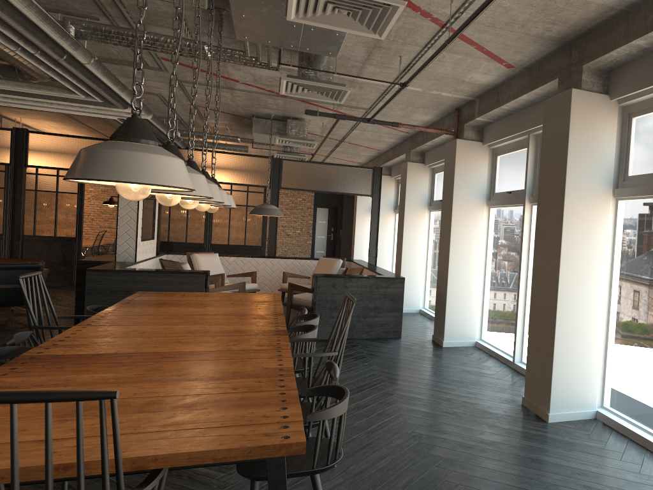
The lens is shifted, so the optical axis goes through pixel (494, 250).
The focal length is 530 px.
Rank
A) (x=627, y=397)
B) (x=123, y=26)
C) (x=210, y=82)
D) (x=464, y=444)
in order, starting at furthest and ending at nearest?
1. (x=210, y=82)
2. (x=123, y=26)
3. (x=627, y=397)
4. (x=464, y=444)

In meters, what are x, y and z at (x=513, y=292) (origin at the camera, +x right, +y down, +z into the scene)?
(0.22, 0.50, 6.25)

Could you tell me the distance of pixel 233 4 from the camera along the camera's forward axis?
3448 mm

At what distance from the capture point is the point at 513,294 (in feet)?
20.5

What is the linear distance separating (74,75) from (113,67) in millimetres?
956

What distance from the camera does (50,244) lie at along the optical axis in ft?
32.4

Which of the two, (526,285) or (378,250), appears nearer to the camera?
(526,285)

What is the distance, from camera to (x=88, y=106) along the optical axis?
6345mm

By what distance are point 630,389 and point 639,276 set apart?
897 millimetres

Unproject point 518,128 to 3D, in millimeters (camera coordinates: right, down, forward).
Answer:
(258, -1366, 5953)

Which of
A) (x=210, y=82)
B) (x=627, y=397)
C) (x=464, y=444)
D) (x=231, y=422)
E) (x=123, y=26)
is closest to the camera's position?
(x=231, y=422)

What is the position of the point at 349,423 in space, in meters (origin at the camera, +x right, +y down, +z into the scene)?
(-1.08, 1.29, 3.96)

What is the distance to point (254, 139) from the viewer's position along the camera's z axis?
911 cm

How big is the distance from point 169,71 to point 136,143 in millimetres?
5348

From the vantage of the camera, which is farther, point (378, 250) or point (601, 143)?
point (378, 250)

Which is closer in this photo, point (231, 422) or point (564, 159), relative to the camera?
point (231, 422)

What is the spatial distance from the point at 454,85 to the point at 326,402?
424 centimetres

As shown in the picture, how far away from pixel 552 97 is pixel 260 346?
2.99 metres

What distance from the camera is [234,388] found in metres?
2.13

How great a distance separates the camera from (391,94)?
6.42 metres

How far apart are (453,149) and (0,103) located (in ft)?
18.5

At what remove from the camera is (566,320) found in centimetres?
428

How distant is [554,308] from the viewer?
168 inches
